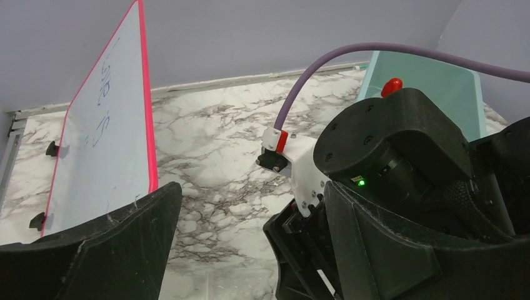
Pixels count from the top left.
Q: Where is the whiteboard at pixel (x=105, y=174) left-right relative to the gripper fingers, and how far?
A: Left by 16.9 centimetres
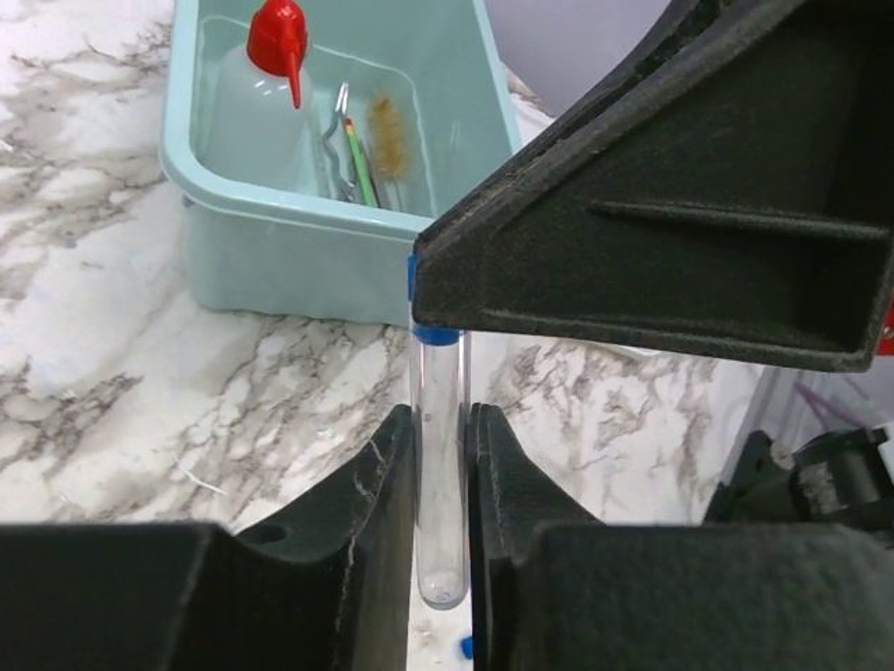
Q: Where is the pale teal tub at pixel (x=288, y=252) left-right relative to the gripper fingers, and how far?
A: Left by 9.9 centimetres
